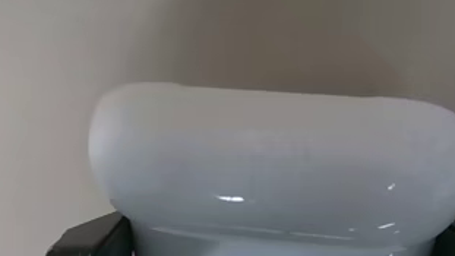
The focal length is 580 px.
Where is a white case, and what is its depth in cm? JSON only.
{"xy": [281, 209], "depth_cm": 8.0}
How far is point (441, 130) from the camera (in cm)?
7.8
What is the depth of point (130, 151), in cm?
8.2
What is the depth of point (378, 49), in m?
0.092
